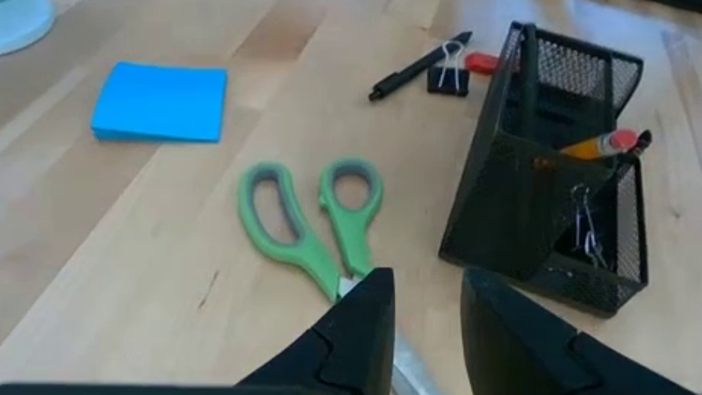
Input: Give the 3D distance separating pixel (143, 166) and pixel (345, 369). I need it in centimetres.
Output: 27.9 cm.
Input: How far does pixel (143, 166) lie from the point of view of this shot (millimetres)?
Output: 307 mm.
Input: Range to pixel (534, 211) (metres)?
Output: 0.242 m.
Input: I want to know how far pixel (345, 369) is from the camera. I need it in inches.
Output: 2.4 in.
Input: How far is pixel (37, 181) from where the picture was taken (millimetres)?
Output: 290 mm.
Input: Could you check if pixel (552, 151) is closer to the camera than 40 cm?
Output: Yes.
